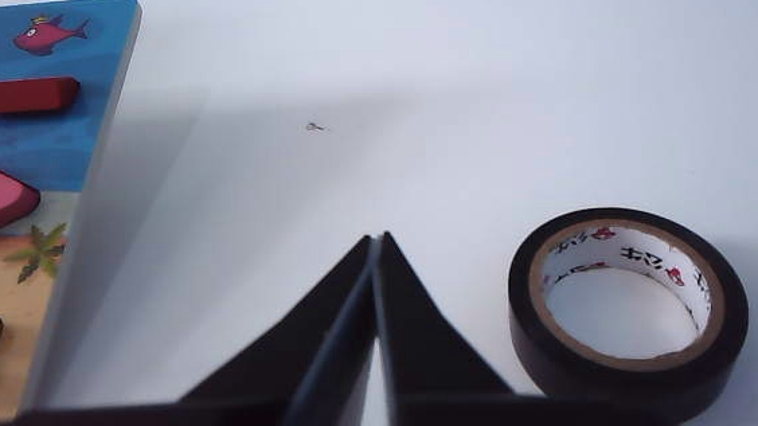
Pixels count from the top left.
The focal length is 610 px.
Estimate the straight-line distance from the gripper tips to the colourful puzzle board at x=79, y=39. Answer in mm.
178

